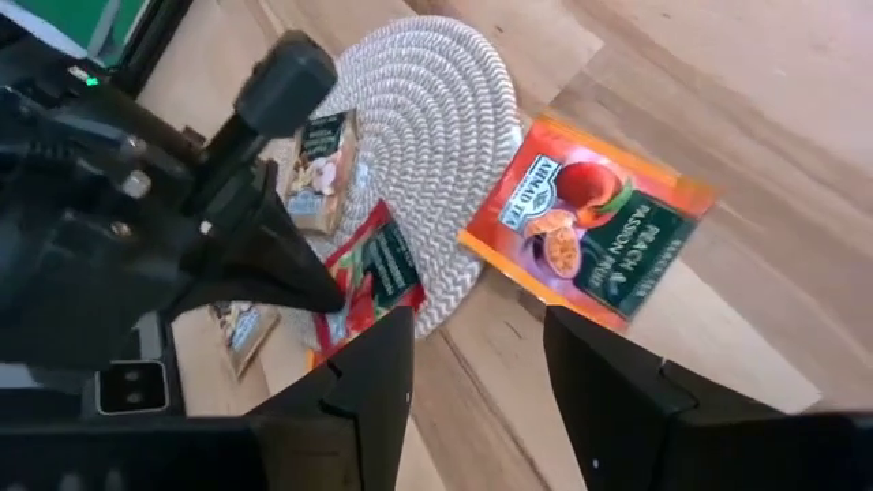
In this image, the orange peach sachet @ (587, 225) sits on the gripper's right.
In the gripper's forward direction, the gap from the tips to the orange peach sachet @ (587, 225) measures 6.6cm.
